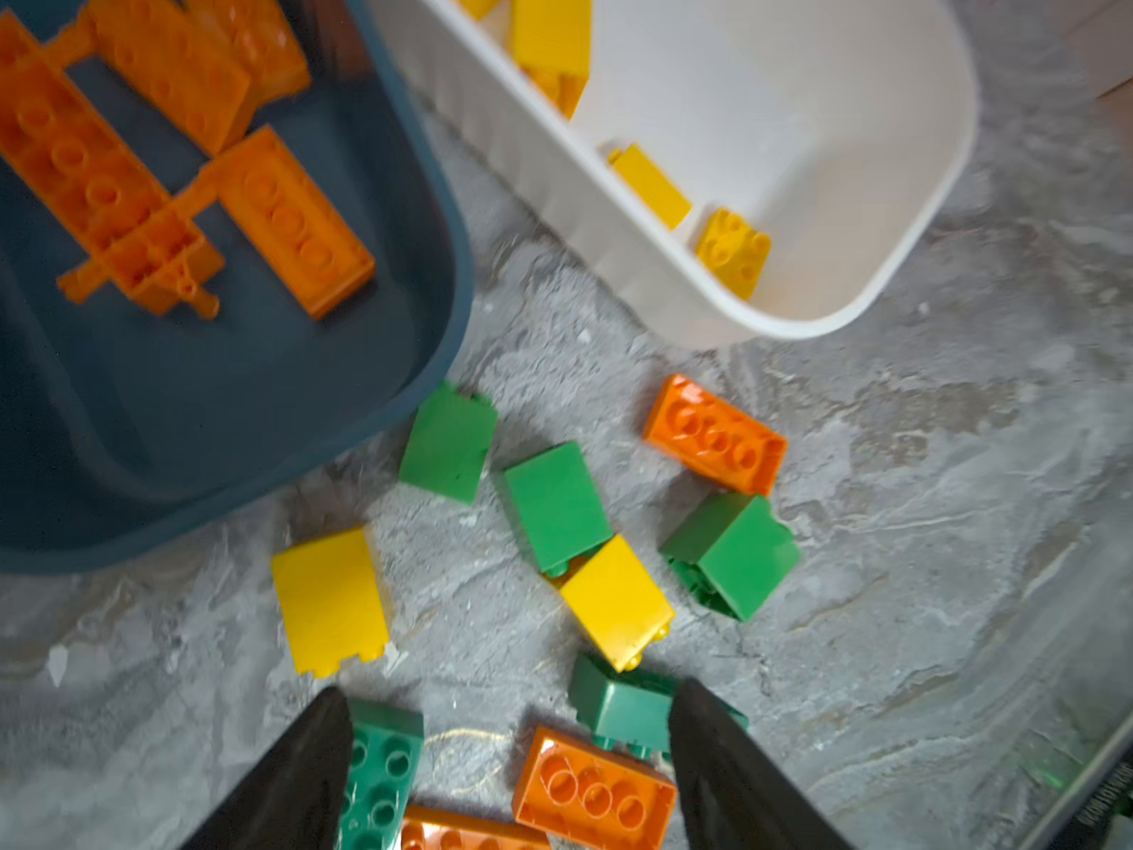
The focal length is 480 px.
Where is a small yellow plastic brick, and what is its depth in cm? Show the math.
Pixel: (647, 181)
Endpoints: (619, 150), (683, 219)
Size in the image = √((683 − 619)² + (219 − 150)²) = 94 px
Physical size ≈ 4.0 cm
Depth = focal length × physical size ÷ size in the image = 480 × 4.0 ÷ 94 = 20.4 cm
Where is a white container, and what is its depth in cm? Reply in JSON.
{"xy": [799, 110], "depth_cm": 24.4}
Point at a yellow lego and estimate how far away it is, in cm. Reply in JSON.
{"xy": [321, 571], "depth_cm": 16.5}
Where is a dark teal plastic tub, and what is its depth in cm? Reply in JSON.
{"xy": [52, 432], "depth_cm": 17.0}
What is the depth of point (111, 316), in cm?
18.1
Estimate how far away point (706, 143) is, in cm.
23.9
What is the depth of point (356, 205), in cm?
20.0
